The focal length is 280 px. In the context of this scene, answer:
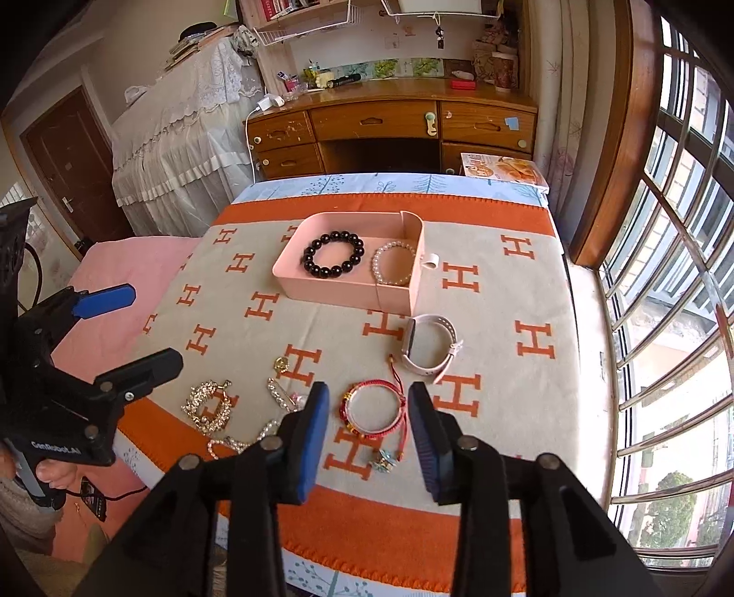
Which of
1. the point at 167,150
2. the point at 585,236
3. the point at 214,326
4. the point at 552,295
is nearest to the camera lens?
the point at 552,295

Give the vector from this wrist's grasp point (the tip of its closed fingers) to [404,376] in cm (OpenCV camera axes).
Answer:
(3.6, 2.4, 14.9)

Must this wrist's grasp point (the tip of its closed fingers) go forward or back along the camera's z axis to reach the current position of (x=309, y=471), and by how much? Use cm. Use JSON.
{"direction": "back", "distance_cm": 5.8}

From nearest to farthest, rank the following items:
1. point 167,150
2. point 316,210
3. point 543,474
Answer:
1. point 543,474
2. point 316,210
3. point 167,150

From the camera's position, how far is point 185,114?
911 millimetres

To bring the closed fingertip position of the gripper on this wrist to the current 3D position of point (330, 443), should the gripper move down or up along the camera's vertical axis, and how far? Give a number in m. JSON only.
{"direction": "down", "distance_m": 0.086}

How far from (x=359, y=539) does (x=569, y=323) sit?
32.1 centimetres

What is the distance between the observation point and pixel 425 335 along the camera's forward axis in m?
0.299

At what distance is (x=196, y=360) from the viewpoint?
1.099ft

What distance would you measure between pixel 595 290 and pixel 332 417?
0.872 meters

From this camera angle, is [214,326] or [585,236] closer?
[214,326]

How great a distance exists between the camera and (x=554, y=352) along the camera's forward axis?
0.257 meters

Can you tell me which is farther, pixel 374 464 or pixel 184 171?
pixel 184 171

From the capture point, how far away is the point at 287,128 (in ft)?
3.057

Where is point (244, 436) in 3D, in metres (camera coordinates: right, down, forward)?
(-0.136, 0.131, 0.267)

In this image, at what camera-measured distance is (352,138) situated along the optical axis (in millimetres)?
929

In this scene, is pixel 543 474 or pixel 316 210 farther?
pixel 316 210

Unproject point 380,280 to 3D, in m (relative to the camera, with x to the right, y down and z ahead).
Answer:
(0.015, -0.044, 0.345)

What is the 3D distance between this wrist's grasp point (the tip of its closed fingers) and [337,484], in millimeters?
157

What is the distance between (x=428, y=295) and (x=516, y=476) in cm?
27.7

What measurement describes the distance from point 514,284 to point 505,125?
2.459 ft

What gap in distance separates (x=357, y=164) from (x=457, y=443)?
4.527 ft

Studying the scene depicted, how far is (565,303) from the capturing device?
28.6 cm

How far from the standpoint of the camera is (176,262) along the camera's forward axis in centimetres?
71.6

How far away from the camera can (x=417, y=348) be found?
29.3cm

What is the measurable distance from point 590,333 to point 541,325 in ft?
1.744

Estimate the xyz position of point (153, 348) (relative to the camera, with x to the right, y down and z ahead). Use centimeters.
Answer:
(-35.4, 5.3, 36.3)
